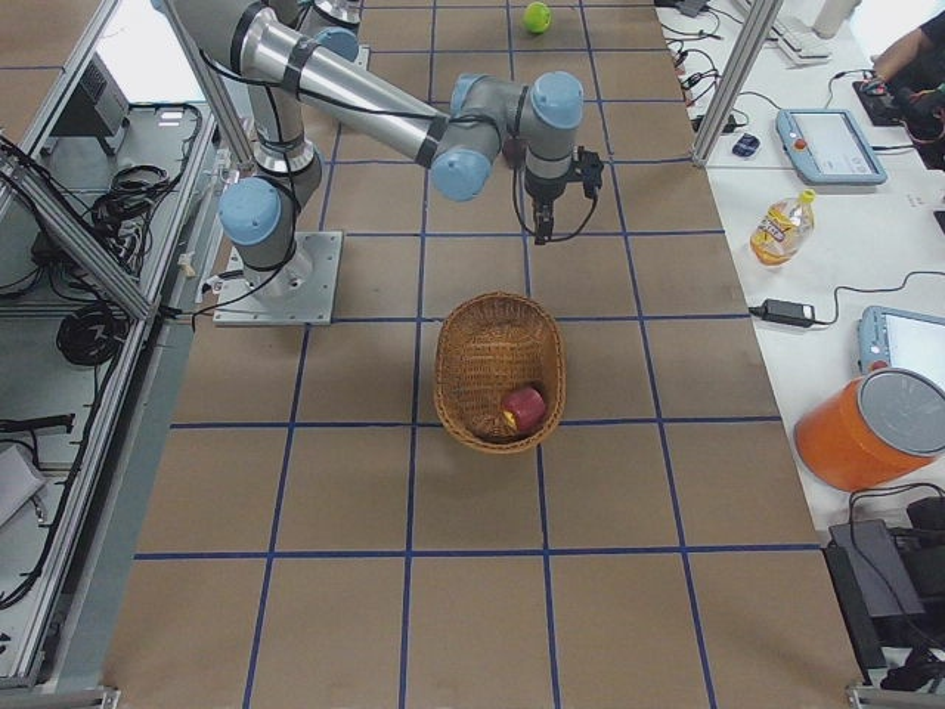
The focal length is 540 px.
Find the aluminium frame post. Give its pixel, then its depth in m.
(725, 108), 1.255 m
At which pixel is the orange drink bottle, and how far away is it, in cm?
(786, 225), 124.1 cm
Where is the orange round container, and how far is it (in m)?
(877, 429), 0.916 m
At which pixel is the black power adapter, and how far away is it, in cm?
(798, 313), 124.3 cm
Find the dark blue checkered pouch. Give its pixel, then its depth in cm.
(746, 145), 152.1 cm
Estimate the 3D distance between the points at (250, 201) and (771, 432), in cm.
109.4
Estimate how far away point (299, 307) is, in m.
1.183
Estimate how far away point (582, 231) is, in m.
1.296
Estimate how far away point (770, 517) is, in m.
0.969
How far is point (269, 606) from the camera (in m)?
0.906
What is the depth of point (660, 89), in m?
1.564
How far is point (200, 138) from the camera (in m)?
2.438
